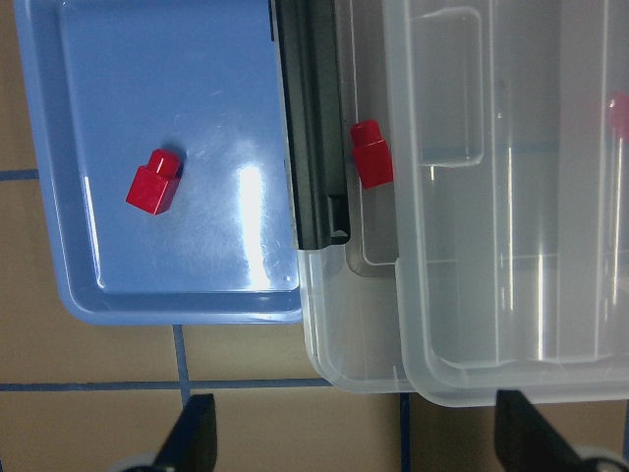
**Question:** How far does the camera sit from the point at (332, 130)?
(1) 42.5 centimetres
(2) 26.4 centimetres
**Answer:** (2)

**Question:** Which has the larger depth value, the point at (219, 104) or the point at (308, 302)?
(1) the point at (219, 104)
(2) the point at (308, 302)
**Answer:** (1)

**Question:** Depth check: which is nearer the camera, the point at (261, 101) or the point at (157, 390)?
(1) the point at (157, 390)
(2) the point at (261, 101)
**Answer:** (2)

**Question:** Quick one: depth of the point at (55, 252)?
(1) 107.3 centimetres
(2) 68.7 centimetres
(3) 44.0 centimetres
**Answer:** (3)

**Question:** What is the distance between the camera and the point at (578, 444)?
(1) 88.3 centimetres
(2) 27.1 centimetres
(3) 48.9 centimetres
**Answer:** (3)

